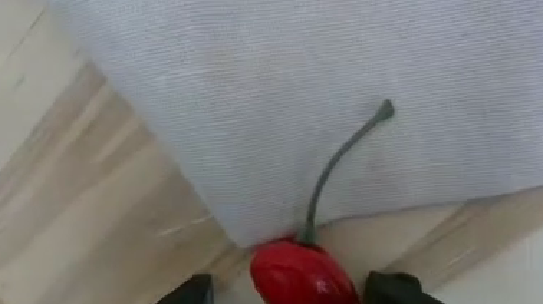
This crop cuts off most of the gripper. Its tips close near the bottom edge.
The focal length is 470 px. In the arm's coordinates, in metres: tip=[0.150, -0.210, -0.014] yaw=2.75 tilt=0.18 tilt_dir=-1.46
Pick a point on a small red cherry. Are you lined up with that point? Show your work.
Small red cherry: at (305, 288)
Spot straight below the gripper: (284, 292)
Offset right in the picture: about 0.004 m
Offset up in the picture: about 0.006 m
Picture right, in the arm's axes = (cos(yaw), sin(yaw)) = (cos(2.75), sin(2.75)) = (-0.924, 0.382)
Picture up, in the arm's axes = (-sin(yaw), cos(yaw)) = (-0.382, -0.924)
Move = offset right * picture right + offset up * picture up = 0.004 * (-0.924, 0.382) + 0.006 * (-0.382, -0.924) = (-0.006, -0.004) m
Goal = tip + move = (0.150, -0.210) + (-0.006, -0.004) = (0.144, -0.214) m
Distance to move = sqrt((-0.006)^2 + (-0.004)^2) = 0.007 m
Lined up (within 0.02 m)? 0.007 < 0.02, so yes
